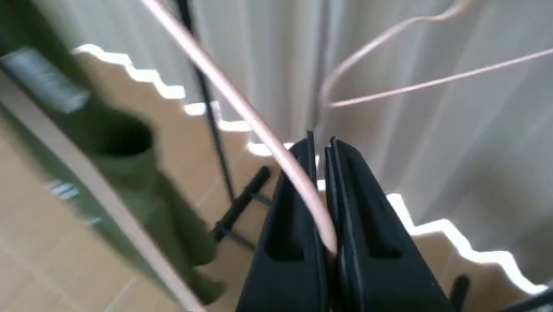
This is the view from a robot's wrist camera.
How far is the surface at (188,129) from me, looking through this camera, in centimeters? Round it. 135
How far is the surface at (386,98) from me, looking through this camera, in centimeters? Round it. 76
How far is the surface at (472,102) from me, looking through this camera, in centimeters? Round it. 67
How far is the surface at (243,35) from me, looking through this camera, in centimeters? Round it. 82
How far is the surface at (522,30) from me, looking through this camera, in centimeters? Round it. 52
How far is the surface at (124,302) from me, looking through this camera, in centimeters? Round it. 126
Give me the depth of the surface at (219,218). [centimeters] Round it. 116
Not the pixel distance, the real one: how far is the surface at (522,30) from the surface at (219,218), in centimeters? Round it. 94
